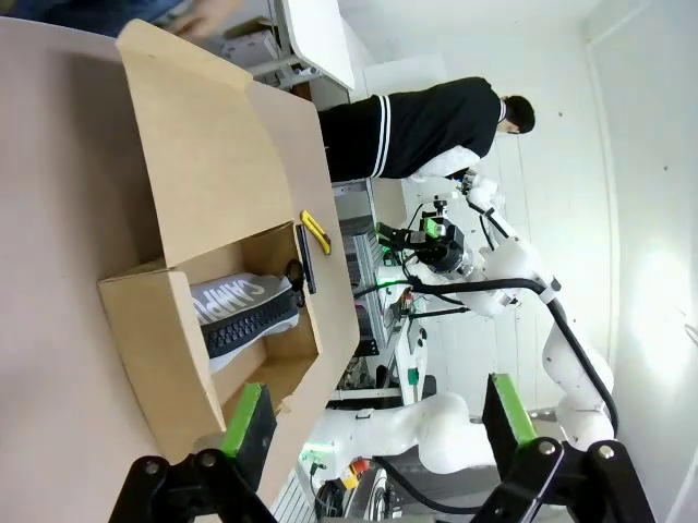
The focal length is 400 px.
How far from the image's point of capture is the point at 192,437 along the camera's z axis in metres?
0.292

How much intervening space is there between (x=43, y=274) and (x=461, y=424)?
0.745 m

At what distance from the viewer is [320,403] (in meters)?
0.687

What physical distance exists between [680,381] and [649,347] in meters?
0.505

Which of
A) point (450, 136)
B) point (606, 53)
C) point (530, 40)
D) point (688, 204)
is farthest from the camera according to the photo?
point (530, 40)

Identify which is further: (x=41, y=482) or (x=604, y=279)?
(x=604, y=279)

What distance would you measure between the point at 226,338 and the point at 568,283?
11.371 feet

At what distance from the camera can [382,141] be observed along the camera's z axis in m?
1.524

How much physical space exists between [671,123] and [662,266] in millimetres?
1007

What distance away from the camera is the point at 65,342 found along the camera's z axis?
0.792 ft

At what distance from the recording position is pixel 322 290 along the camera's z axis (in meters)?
0.773

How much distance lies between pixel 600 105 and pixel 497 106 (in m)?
1.873

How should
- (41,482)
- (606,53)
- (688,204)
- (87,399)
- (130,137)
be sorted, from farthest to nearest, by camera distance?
1. (606,53)
2. (688,204)
3. (130,137)
4. (87,399)
5. (41,482)

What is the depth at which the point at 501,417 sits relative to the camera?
11.6 cm

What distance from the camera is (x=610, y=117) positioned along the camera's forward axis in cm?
246.9

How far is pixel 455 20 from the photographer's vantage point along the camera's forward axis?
94.19 inches

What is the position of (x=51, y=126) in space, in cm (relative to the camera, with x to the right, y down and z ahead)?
(-23.6, -11.2, 23.6)

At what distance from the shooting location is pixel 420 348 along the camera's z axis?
256.7 cm

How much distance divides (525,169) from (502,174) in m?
0.200

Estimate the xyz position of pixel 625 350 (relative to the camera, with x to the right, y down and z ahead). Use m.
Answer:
(2.482, 0.743, 2.898)

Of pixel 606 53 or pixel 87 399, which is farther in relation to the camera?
pixel 606 53

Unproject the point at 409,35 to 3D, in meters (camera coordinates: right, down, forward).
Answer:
(0.463, -1.783, 2.656)

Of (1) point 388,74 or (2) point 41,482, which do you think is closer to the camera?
(2) point 41,482
